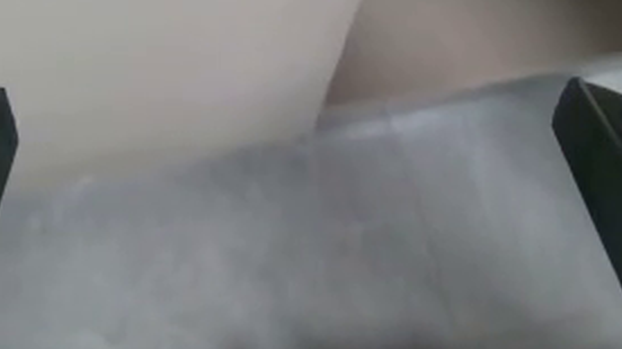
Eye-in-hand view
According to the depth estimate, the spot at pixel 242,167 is 78.8 cm from the camera.
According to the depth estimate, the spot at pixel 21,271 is 72.0 cm from the camera.
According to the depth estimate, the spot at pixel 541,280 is 79.9 cm from the camera.
